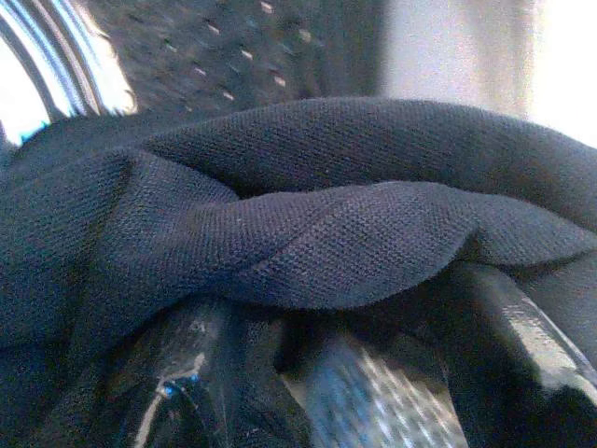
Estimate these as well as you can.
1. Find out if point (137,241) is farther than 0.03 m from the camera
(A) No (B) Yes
B
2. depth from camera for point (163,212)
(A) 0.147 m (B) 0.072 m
B
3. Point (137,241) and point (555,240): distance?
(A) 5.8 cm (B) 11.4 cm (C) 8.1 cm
C
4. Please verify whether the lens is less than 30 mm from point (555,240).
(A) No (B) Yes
A
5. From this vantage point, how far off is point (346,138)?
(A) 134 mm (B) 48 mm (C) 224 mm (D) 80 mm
D
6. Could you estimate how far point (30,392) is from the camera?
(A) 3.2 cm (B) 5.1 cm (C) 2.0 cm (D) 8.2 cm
D
